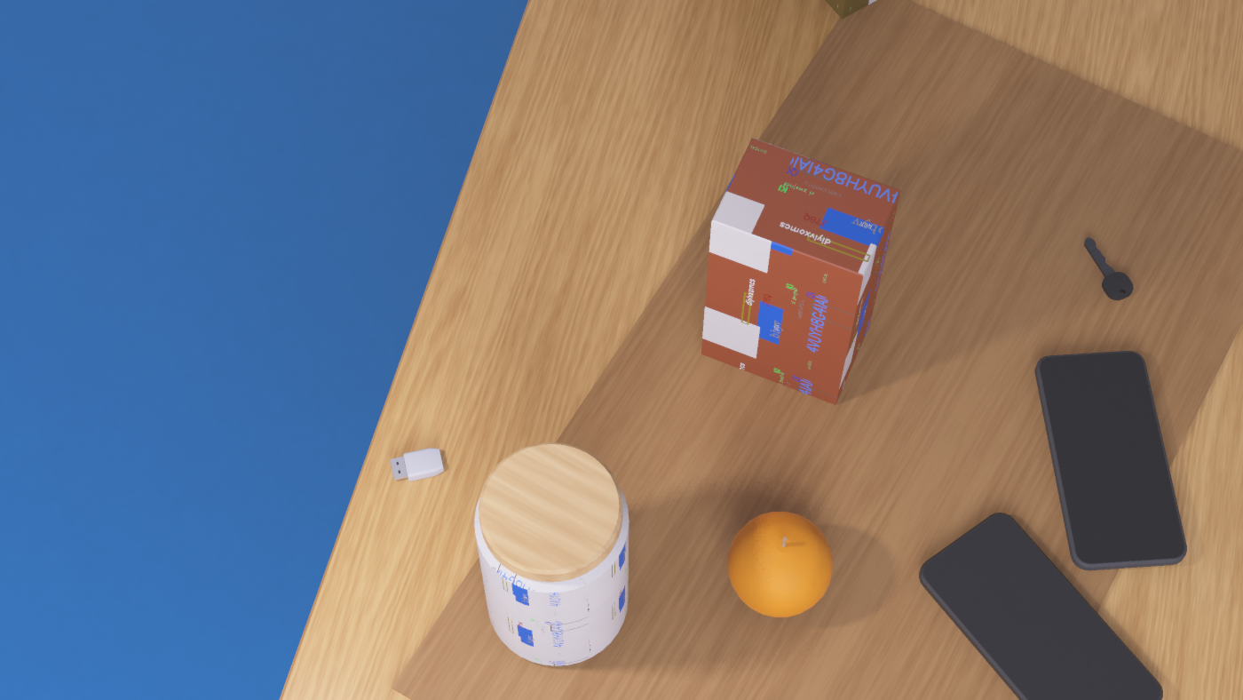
Q: Please determine how far apart the jar at pixel [554, 552] and the plug at pixel [417, 465] are. I need it in m. Reply in plain English.
A: Straight line: 0.21 metres.
Q: Now find how far the phone at pixel [1110, 461] is from the box at pixel [795, 269]. I need it in m. Reply in plain English.
A: 0.26 metres
Q: Let me know the depth of the plug at pixel [417, 465]. I need it in m. Reply in plain English.
A: 1.25 metres, roughly.
Q: Does point [22, 19] lie farther from the camera than the box at pixel [795, 269]? Answer yes or no.
A: yes
Q: What's the depth of the jar at pixel [554, 552] in this frame in m? Reply in plain English.
A: Approximately 1.07 metres.
Q: Say the depth of the phone at pixel [1110, 461]. I need it in m. Reply in plain English.
A: I'd say 1.25 metres.
Q: Farther one, point [162, 89] or point [702, 218]? Reply in plain English.
A: That would be point [162, 89].
Q: What's the depth to point [589, 646] in m? Reply in plain English.
A: Depth: 1.17 metres.
